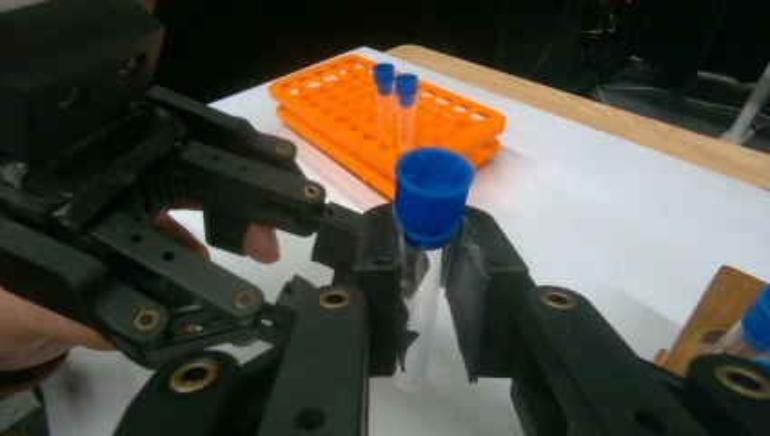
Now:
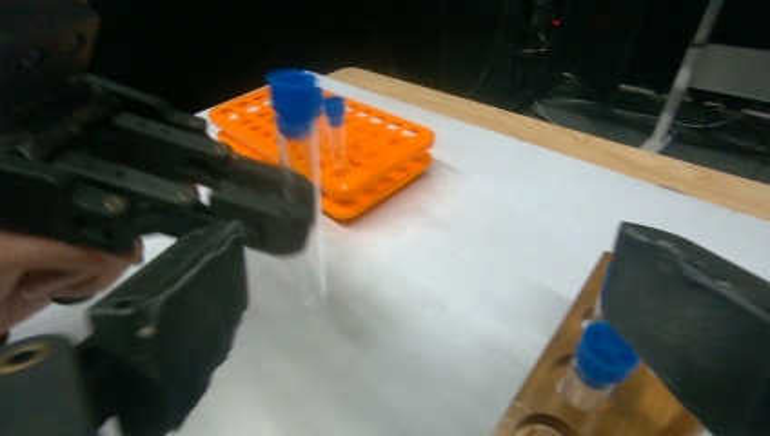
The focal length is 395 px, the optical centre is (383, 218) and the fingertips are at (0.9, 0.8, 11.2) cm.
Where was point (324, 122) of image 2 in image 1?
[392, 101]
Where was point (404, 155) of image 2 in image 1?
[472, 140]
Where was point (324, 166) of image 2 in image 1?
[386, 147]
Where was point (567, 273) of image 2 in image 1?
[658, 283]
